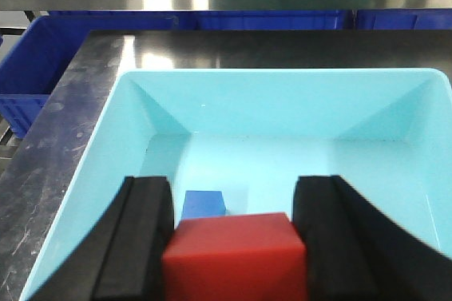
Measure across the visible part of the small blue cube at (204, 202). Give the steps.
True span ≈ 3.8 cm
Opposite edges: (183, 205), (224, 201)
Span in pixels = √((224 - 183)² + (205 - 201)²) = 41 px
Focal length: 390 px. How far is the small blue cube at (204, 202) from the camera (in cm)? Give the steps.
Distance from the camera = focal length · true span / span in pixels = 390 · 3.8 / 41 = 36.1 cm
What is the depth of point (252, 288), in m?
0.088
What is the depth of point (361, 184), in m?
0.398
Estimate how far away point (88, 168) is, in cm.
33.1
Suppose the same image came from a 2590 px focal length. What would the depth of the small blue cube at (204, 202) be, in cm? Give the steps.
Distance from the camera = focal length · true span / span in pixels = 2590 · 3.8 / 41 = 240.0 cm
